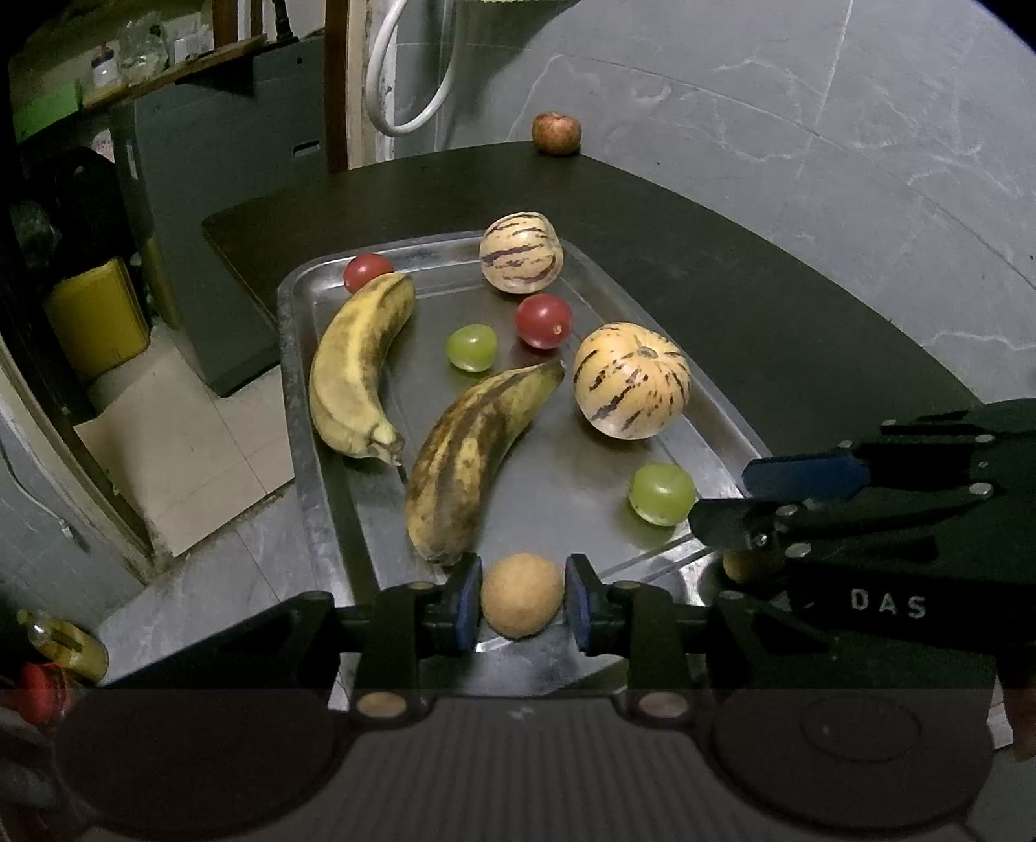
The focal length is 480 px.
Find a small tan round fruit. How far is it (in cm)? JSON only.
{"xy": [555, 133], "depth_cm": 50.6}
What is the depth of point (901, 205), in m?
0.323
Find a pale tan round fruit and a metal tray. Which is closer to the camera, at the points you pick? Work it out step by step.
Pale tan round fruit: at (523, 589), depth ≈ 13.9 cm
Metal tray: at (555, 501), depth ≈ 20.1 cm
Comparison: 13.9 < 20.1
Answer: pale tan round fruit
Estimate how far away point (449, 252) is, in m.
0.307
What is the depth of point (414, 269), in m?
0.301
